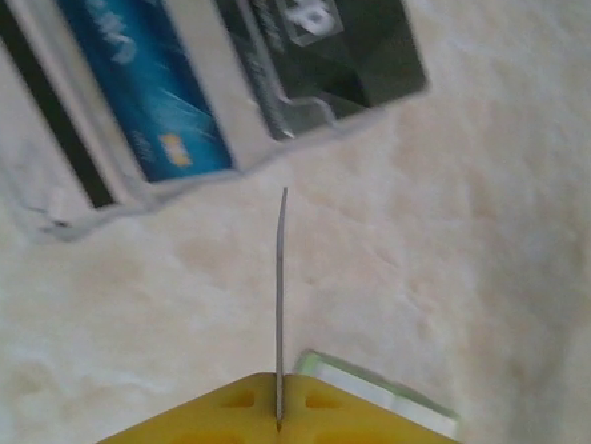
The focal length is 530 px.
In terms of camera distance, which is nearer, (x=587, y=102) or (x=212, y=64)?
(x=212, y=64)

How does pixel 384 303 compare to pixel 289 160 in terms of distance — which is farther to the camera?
pixel 384 303

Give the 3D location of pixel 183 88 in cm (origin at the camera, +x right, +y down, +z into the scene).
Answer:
(-3.5, -4.1, 16.0)

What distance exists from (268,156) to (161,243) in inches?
3.24

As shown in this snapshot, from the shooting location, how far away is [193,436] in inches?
2.78

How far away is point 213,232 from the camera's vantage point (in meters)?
0.247

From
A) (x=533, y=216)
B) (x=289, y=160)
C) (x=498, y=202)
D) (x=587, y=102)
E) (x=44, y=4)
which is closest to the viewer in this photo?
(x=44, y=4)

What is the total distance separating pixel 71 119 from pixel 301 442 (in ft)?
0.449

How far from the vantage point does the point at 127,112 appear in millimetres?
174

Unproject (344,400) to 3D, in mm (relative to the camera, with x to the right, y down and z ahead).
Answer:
(7, 27, 81)

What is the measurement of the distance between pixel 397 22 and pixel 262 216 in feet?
0.424

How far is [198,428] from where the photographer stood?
71 mm

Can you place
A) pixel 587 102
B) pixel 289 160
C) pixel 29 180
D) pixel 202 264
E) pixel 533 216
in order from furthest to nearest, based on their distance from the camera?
pixel 587 102
pixel 533 216
pixel 289 160
pixel 202 264
pixel 29 180

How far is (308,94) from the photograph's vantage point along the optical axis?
6.69 inches

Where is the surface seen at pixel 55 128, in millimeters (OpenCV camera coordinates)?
(-80, -31, 169)

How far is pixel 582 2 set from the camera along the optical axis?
458 mm

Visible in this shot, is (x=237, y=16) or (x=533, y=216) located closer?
(x=237, y=16)

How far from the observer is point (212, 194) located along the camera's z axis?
24.5cm

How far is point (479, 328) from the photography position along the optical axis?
0.387 m

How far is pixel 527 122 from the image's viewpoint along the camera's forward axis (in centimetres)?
41.3

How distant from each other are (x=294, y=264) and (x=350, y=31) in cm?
14.3

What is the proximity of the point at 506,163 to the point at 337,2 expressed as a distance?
28.0 cm
